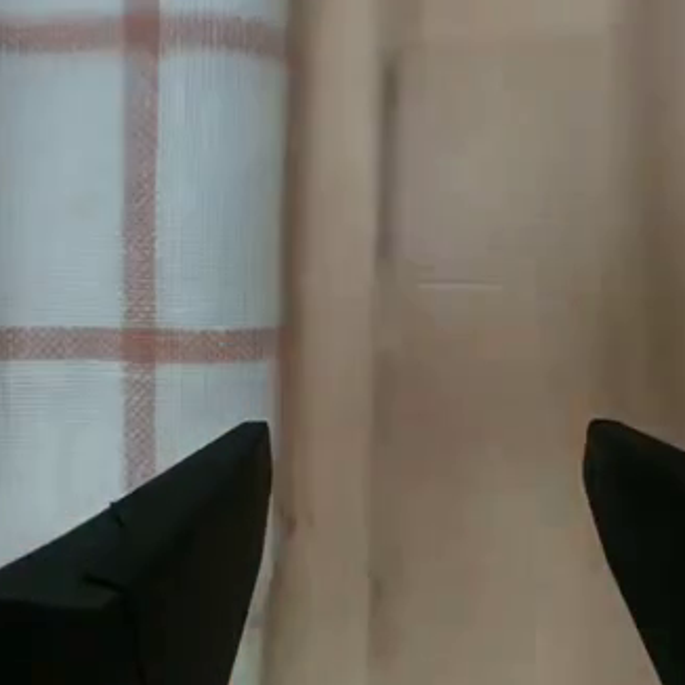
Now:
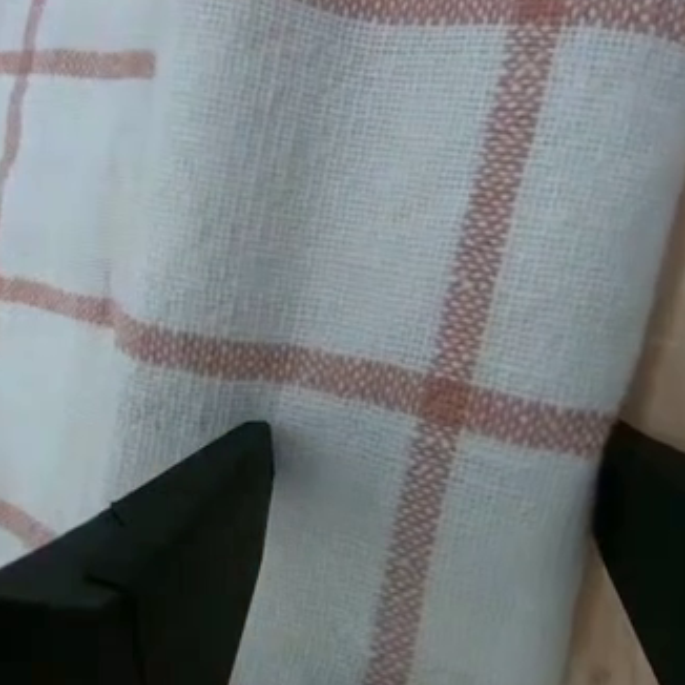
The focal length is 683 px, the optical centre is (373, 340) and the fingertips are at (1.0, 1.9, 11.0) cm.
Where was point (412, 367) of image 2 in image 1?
[110, 324]
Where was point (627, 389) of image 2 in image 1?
[279, 307]
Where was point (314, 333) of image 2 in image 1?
[25, 314]
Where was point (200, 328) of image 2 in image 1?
out of view
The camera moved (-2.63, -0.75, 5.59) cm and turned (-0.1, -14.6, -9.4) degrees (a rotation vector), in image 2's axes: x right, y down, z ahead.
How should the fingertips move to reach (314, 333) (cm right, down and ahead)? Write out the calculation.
Match in image 1: (25, 314)
Lens distortion: small
Without the rotation = (25, 314) rotated by (0.1, 14.6, 9.4) degrees = (230, 277)
Disparity in x = 230 − 314 = -84 px
Pixels from centre = 230 − 373 = -143 px
Depth = (focal length × move right − pixels from centre × move ahead) / disparity = (683 × (-2.63) − (-143) × 5.59) / (-84) = (-1796.29 − (-799.37)) / (-84) = -996.92 / (-84) = 11.9 cm
Right of the camera = (x − centre x) × depth / focal length = (314 − 373) × 11.9 / 683 = -1.0 cm
Down from the camera = (y − centre y) × depth / focal length = (333 − 340) × 11.9 / 683 = -0.1 cm
Offset = (right, down, depth) − fingertips = (-1.0, -0.1, 11.9) − (1.0, 1.9, 11.0) = (-2.0, -2.0, 0.9) cm
Would the fingertips close on that exact spot? no
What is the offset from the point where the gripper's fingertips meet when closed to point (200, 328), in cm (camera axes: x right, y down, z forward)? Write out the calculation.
Match in image 1: out of view, so can't triangulate
Depth ≈ 11.1 cm
Right of the camera = (x − centre x) × depth / focal length = (200 − 373) × 11.1 / 683 = -2.8 cm
Down from the camera = (y − centre y) × depth / focal length = (328 − 340) × 11.1 / 683 = -0.2 cm
Offset = (right, down, depth) − fingertips = (-2.8, -0.2, 11.1) − (1.0, 1.9, 11.0) = (-3.8, -2.1, 0.1) cm
Would the fingertips close on that exact spot? no
